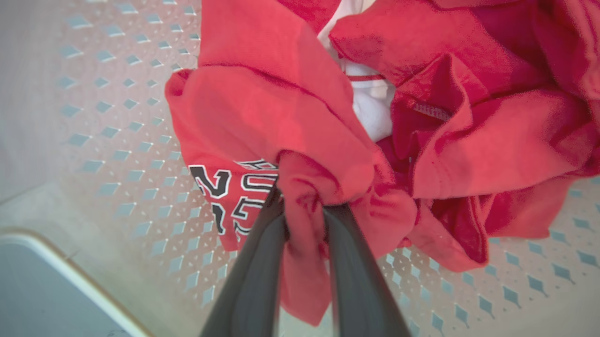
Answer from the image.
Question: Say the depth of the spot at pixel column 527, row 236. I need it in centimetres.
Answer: 12.7

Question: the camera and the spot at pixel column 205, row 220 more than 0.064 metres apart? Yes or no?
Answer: Yes.

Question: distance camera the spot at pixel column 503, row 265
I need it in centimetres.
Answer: 12.6

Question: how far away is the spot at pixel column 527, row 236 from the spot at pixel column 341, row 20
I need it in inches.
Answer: 6.5

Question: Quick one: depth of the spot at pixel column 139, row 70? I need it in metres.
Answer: 0.113

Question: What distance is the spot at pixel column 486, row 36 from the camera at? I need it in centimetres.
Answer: 11.2

